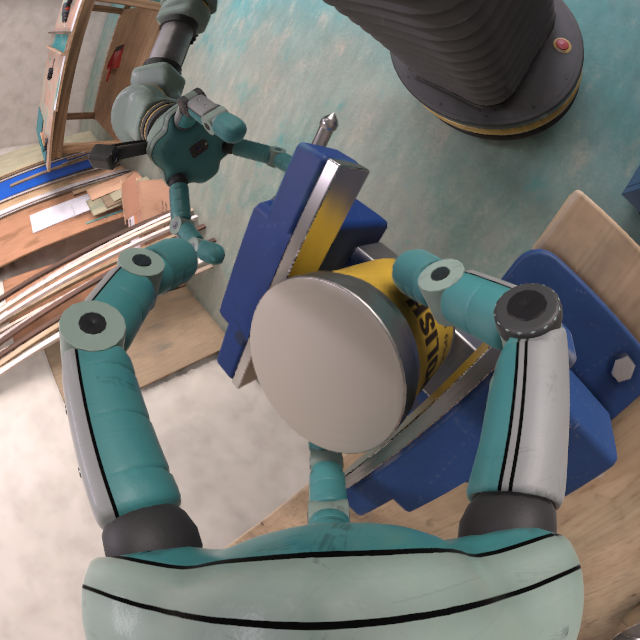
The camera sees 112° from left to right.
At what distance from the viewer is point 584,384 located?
0.16 m

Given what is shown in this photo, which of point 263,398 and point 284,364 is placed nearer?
point 284,364

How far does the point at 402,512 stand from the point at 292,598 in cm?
35.9

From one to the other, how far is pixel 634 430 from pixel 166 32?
637mm

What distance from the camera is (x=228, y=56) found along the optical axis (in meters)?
1.35

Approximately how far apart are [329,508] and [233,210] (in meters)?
1.71

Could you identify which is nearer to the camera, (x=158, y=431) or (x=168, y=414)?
(x=158, y=431)

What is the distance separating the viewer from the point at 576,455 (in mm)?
126

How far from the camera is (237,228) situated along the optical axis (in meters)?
1.65

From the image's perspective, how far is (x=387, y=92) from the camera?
0.98 meters

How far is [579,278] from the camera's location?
0.508ft

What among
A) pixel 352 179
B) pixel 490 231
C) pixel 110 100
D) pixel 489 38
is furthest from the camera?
pixel 110 100

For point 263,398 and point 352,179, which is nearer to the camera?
point 352,179

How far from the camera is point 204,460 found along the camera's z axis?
55.92 inches

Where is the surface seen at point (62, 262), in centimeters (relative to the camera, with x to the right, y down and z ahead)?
(-145.6, -32.5, 144.1)

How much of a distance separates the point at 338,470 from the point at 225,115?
220 millimetres

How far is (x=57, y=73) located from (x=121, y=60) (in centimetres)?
75.9

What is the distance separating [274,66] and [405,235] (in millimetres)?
1031

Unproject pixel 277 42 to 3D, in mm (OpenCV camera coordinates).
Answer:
(-201, -1312, 1156)

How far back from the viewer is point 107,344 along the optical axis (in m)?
0.06

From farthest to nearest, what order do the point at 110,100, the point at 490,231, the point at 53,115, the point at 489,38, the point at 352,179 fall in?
the point at 110,100
the point at 53,115
the point at 490,231
the point at 489,38
the point at 352,179

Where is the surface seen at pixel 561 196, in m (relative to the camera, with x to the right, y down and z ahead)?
(0.730, -0.373, 0.757)

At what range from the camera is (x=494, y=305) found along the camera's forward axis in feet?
0.25
